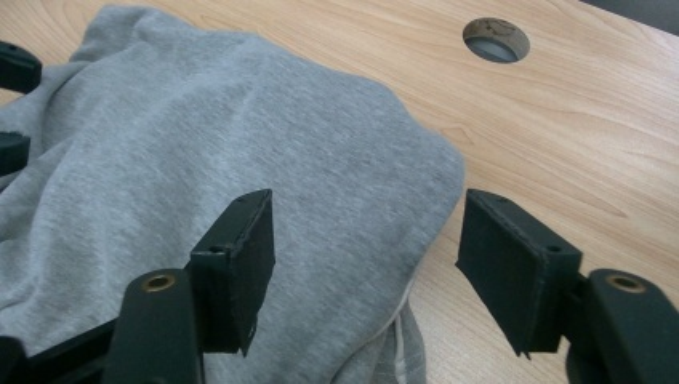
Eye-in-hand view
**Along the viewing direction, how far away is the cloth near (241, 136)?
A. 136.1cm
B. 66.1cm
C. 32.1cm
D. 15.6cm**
D

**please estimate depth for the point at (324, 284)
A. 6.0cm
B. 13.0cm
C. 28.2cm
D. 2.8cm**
B

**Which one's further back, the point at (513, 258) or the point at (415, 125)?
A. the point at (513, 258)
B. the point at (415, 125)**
B

